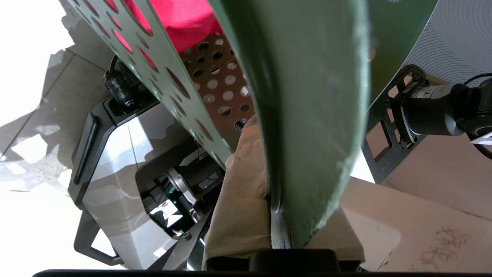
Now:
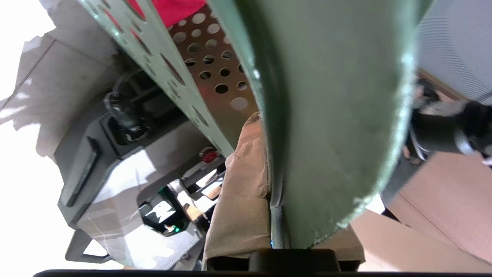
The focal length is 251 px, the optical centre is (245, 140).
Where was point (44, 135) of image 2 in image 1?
[65, 141]
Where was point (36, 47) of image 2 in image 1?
[60, 62]
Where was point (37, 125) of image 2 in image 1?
[60, 131]
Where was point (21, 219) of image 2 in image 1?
[45, 226]
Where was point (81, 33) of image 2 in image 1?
[96, 49]
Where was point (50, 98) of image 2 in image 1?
[70, 106]
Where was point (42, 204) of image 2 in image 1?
[63, 212]
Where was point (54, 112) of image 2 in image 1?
[74, 119]
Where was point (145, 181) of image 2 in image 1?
[142, 159]
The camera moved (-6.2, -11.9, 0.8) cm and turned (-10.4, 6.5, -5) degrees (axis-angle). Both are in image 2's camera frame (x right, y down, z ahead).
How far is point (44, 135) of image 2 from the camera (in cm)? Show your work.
Same point in image 1: (65, 141)
Lens distortion: small
With the camera's turn undone = (65, 141) rotated by (10.4, -6.5, 5) degrees = (16, 74)
Disparity in y = 74 − 135 = -61 px
Pixels from centre = 74 − 140 = -66 px
Depth = (focal length × move down − pixels from centre × move ahead) ÷ disparity = (251 × (-11.9) − (-66) × 0.8) ÷ (-61) = (-2986.9 − (-52.8)) ÷ (-61) = -2934.1 ÷ (-61) = 48.1 cm
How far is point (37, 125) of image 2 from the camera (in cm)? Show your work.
Same point in image 1: (60, 131)
Lens distortion: small
With the camera's turn undone = (60, 131) rotated by (10.4, -6.5, 5) degrees = (9, 61)
Disparity in y = 61 − 125 = -64 px
Pixels from centre = 61 − 140 = -79 px
Depth = (focal length × move down − pixels from centre × move ahead) ÷ disparity = (251 × (-11.9) − (-79) × 0.8) ÷ (-64) = (-2986.9 − (-63.2)) ÷ (-64) = -2923.7 ÷ (-64) = 45.7 cm
